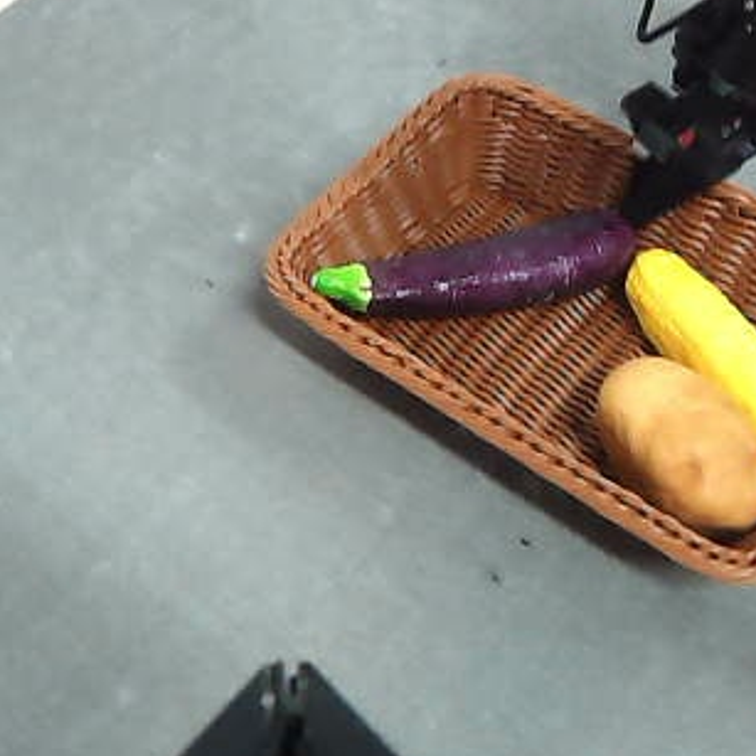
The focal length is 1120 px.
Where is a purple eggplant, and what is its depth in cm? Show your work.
Position in the image: (560, 257)
Endpoints: (341, 305), (635, 241)
Size in pixels = √((635 - 341)² + (305 - 241)²) = 301 px
Actual size ≈ 15.9 cm
Distance = focal length × actual size / size in pixels = 1120 × 15.9 / 301 = 59.2 cm
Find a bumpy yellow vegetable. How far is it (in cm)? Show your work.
Position in the image: (693, 323)
Endpoints: (701, 373), (750, 324)
Size in pixels = √((750 - 701)² + (373 - 324)²) = 69 px
Actual size ≈ 3.4 cm
Distance = focal length × actual size / size in pixels = 1120 × 3.4 / 69 = 55.2 cm
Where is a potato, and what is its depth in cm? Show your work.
Position in the image: (675, 434)
Endpoints: (650, 501), (726, 391)
Size in pixels = √((726 - 650)² + (501 - 391)²) = 134 px
Actual size ≈ 6.2 cm
Distance = focal length × actual size / size in pixels = 1120 × 6.2 / 134 = 51.8 cm
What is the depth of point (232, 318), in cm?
64.1
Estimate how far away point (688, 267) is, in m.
0.585
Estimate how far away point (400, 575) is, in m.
0.543
